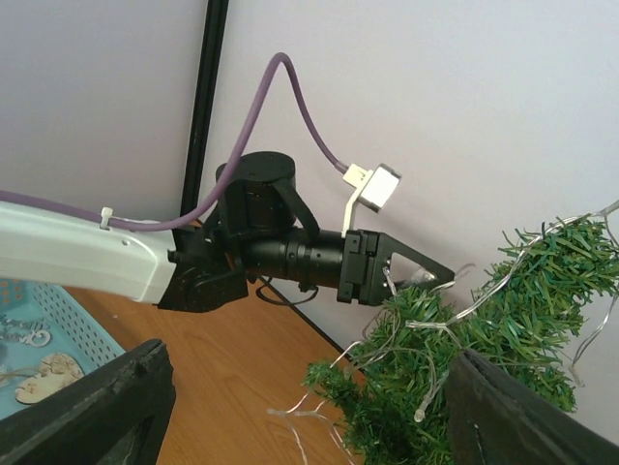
**Question:** Tell me how far into the scene the surface at 393,381 sits, measured from the camera.
A: 5.6 inches
B: 10.3 inches
**Answer:** B

**Question:** Along the viewing direction, how far away is the surface at 58,54?
A: 24.3 inches
B: 14.0 inches
C: 42.1 inches
D: 8.1 inches
**Answer:** A

**Question:** Is the surface at 478,104 or the surface at 526,428 the nearer one?
A: the surface at 526,428
B: the surface at 478,104
**Answer:** A

**Question:** Of the surface at 301,46 and the surface at 227,94, is the latter farther from the camera?
A: Yes
B: No
**Answer:** A

**Question:** what is distance between the surface at 478,104 and the surface at 280,190
A: 12.1 inches
B: 54.9 inches
C: 25.8 inches
D: 5.7 inches
**Answer:** A

**Question:** At what distance from the camera does the surface at 280,190 appear?
A: 1.8 inches
B: 12.9 inches
C: 6.6 inches
D: 3.4 inches
**Answer:** B

